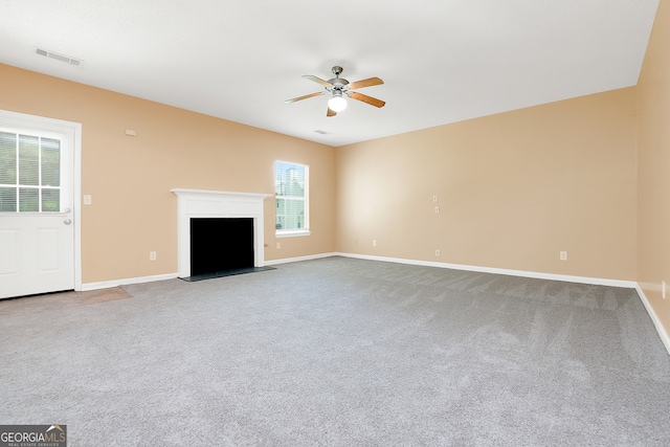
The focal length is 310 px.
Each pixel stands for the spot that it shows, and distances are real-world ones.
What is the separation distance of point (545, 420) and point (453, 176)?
4.59m

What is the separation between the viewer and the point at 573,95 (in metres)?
4.25

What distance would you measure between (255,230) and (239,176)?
1.01 meters

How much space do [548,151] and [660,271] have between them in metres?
2.53

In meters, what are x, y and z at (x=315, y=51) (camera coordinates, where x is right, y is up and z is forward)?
(-0.19, 1.71, 3.12)

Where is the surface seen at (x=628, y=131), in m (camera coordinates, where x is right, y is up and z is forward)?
(3.72, 1.17, 3.96)

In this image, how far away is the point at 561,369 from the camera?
1.86 meters

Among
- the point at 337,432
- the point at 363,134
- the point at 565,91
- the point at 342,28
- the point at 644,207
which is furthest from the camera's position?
the point at 363,134

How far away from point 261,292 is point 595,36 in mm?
4234

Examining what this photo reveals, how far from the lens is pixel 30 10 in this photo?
250 centimetres

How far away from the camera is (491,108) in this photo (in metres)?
4.75

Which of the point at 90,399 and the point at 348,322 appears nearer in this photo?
the point at 90,399

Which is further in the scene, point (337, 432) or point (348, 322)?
point (348, 322)

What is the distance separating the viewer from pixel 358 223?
696 cm

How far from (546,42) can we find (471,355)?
2927 millimetres

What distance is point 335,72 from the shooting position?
345cm

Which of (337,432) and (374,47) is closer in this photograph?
(337,432)

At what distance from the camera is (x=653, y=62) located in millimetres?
2771

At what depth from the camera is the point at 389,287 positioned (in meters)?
4.05

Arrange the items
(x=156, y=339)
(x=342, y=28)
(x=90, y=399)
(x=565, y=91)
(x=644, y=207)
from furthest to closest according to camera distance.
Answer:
(x=565, y=91), (x=644, y=207), (x=342, y=28), (x=156, y=339), (x=90, y=399)

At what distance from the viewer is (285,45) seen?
3.02 meters

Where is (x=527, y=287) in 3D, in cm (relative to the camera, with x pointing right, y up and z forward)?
(245, -81, 399)

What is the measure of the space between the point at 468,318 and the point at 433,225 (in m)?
3.13
